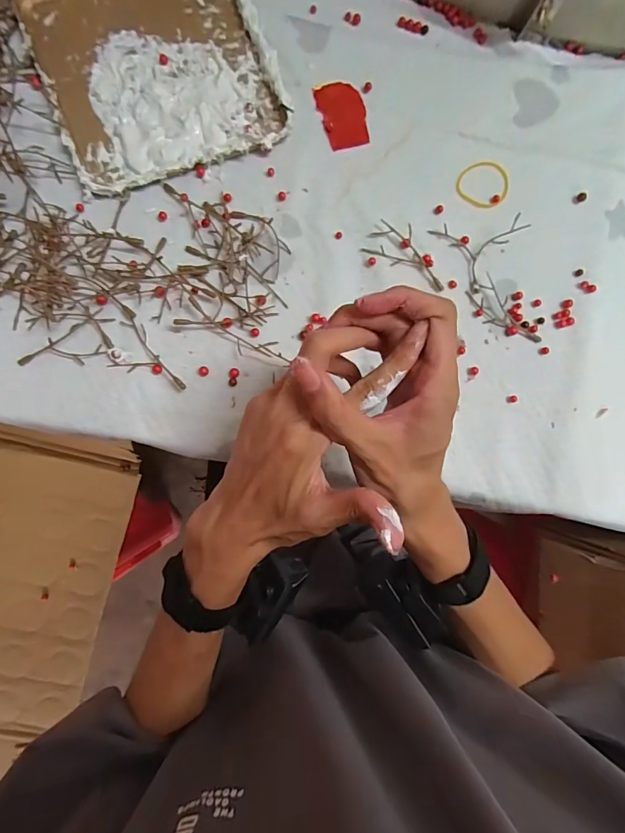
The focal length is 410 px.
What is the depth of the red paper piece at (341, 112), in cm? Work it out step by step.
Opposite edges: (333, 82), (350, 148)
Physical size ≈ 6.3 cm
Size in pixels = sqrt((350 - 333)^2 + (148 - 82)^2) = 68 px
Depth = focal length * physical size / size in pixels = 410 * 6.3 / 68 = 38.0 cm
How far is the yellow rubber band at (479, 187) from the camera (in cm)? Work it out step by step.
Opposite edges: (455, 185), (509, 185)
Physical size ≈ 5.1 cm
Size in pixels = 509 - 455 = 54 px
Depth = focal length * physical size / size in pixels = 410 * 5.1 / 54 = 38.7 cm
